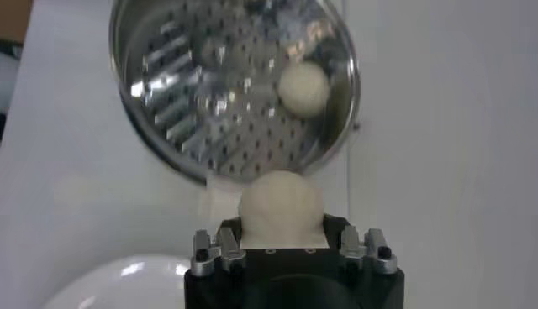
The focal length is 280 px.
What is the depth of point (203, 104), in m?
0.355
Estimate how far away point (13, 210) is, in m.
0.385
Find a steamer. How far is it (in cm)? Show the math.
Position in the image: (186, 93)
Opposite edges: (120, 91), (359, 91)
Size in pixels = 359 - 120 = 239 px
Physical size ≈ 27.5 cm
Distance = focal length * physical size / size in pixels = 280 * 27.5 / 239 = 32.2 cm
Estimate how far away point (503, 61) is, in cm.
80.7
